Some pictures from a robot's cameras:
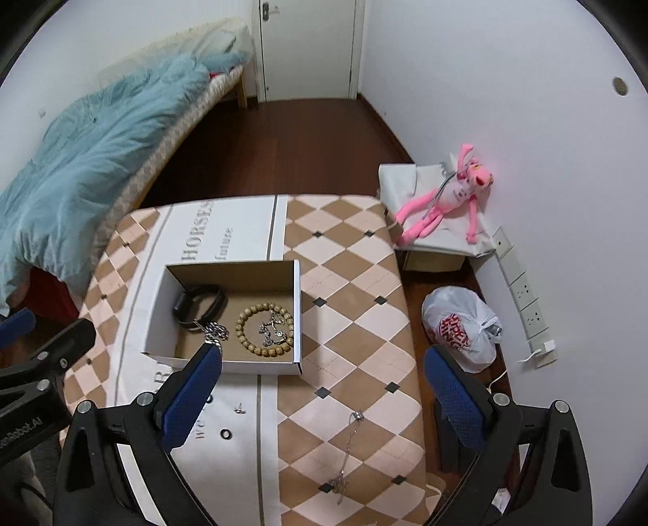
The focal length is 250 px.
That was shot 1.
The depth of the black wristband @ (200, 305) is 324 millimeters.
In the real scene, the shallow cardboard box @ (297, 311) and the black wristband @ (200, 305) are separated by 166 millimeters, point to point.
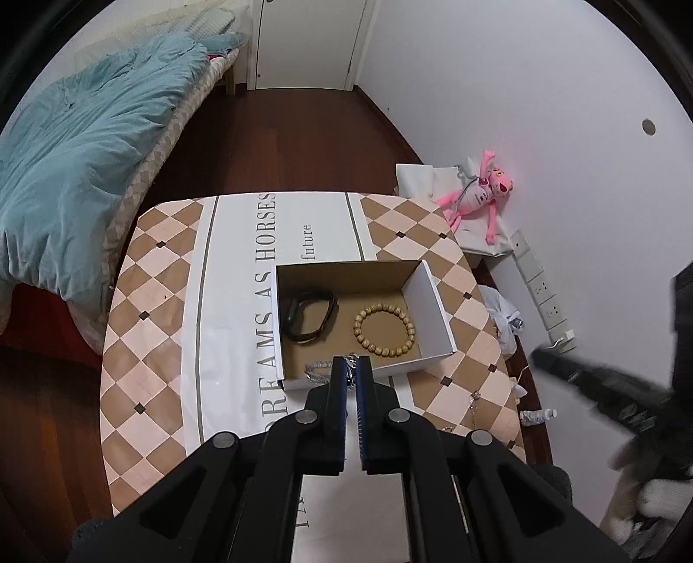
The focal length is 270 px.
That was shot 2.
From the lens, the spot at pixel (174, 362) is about 259 millimeters away.
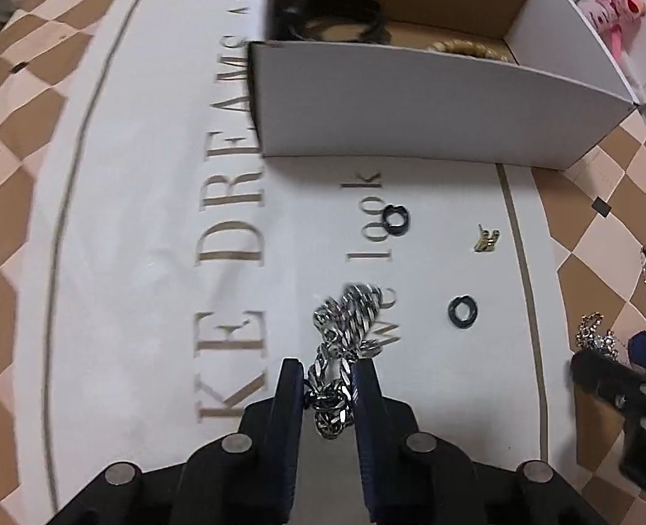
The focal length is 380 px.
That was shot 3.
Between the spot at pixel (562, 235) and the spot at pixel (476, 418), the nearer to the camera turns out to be the spot at pixel (476, 418).
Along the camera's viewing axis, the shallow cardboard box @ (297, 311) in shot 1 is 250 millimeters out.
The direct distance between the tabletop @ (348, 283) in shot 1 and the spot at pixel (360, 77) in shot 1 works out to 2322 millimeters.
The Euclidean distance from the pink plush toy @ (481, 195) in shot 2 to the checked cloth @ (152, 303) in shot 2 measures 957 millimeters.
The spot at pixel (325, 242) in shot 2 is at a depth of 387 millimeters.
